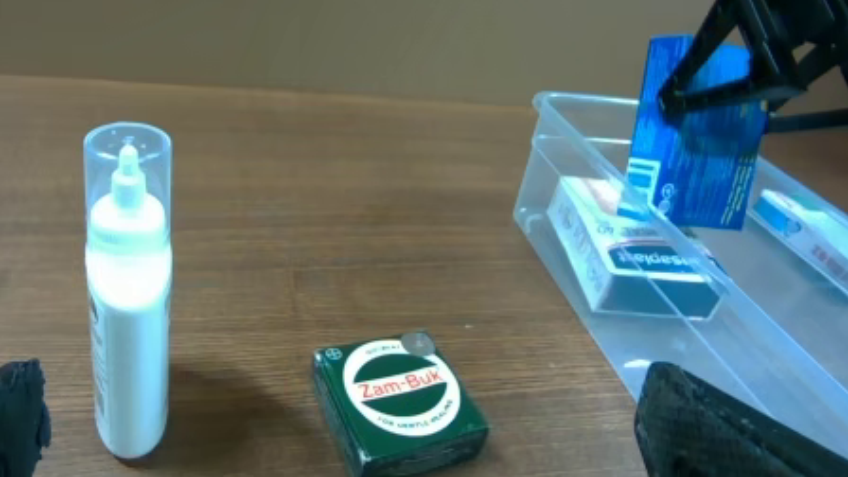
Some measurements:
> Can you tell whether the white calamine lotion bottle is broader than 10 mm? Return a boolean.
true
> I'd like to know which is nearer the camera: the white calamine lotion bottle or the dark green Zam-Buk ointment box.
white calamine lotion bottle
